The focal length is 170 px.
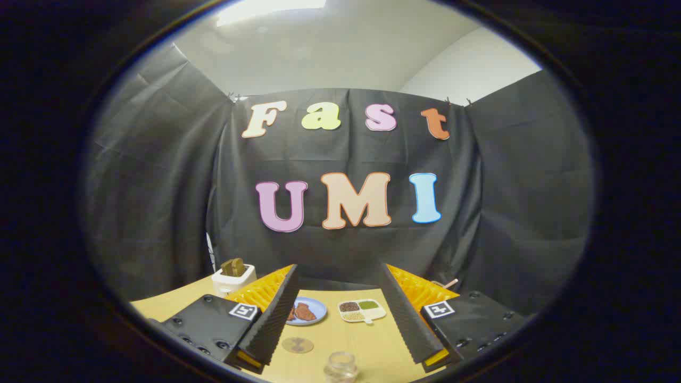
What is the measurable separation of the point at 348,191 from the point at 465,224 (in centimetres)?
68.5

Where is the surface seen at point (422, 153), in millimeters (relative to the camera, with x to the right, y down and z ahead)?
(442, -292, 890)

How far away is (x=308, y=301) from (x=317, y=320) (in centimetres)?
12.6

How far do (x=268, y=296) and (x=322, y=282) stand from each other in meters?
0.869

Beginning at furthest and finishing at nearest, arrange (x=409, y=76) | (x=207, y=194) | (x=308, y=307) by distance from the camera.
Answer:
(x=409, y=76), (x=207, y=194), (x=308, y=307)

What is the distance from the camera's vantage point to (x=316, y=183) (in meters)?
0.886

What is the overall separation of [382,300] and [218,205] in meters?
1.055

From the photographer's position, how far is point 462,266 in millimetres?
758

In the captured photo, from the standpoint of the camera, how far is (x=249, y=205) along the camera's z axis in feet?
2.883

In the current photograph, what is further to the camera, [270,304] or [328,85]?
[328,85]

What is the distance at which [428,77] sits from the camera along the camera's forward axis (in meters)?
1.385

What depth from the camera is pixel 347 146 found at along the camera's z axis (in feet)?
2.984

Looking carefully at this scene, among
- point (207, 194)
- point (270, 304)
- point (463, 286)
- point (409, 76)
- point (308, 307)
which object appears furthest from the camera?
point (409, 76)

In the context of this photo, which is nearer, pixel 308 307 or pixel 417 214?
pixel 308 307

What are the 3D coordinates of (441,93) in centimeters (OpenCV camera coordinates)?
(97.7, -120.6, 123.3)

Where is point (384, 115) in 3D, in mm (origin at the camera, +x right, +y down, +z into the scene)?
(248, -588, 940)

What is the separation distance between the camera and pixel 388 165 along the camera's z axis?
0.884 meters

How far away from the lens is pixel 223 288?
377 mm

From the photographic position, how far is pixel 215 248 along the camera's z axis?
0.844m

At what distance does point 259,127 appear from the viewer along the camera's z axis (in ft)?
3.143

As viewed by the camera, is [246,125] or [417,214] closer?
[417,214]

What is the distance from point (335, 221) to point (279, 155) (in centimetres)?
52.9

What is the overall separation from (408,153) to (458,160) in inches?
13.27
